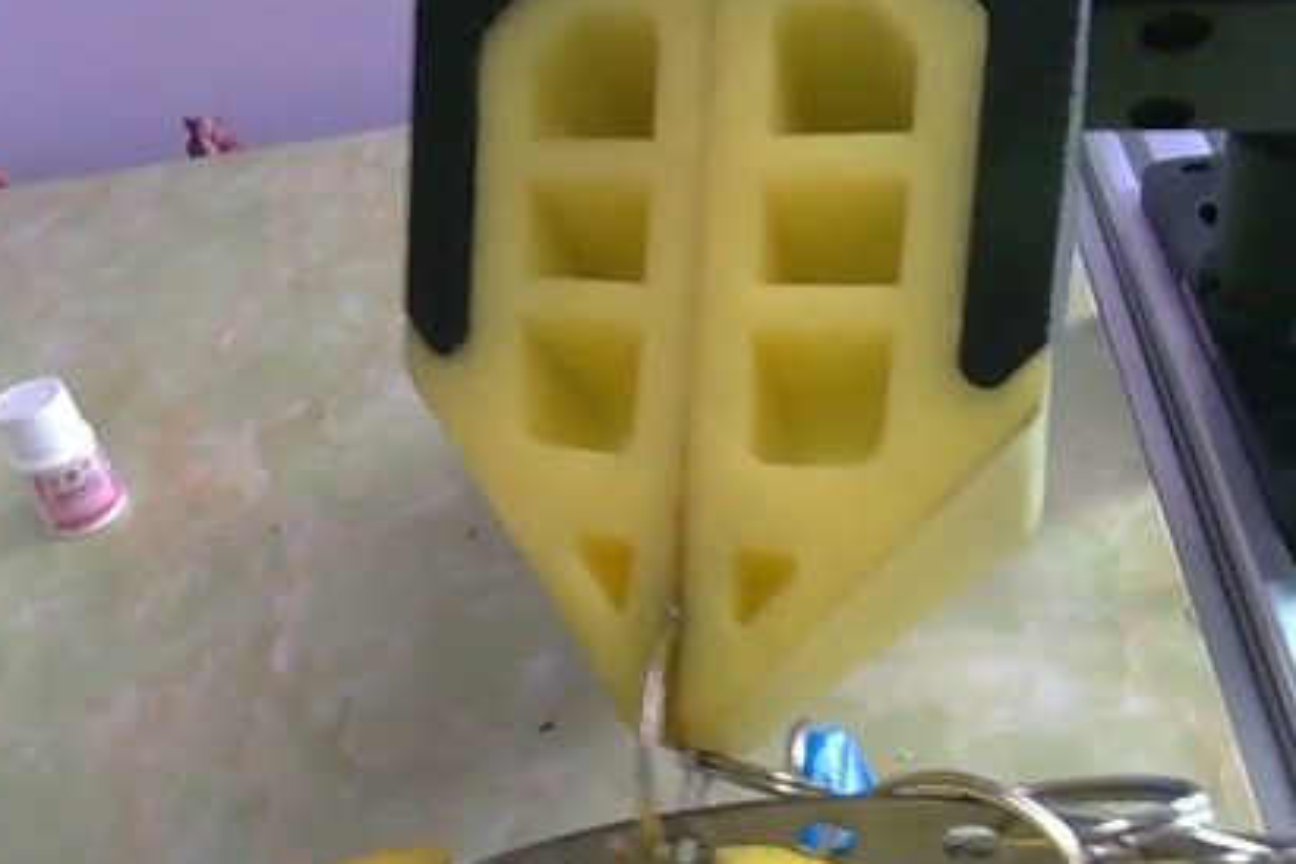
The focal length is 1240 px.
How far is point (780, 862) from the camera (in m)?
0.09
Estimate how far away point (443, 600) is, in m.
0.36
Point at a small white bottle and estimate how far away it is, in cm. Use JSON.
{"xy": [55, 452], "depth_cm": 41.4}
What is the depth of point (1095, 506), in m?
0.34
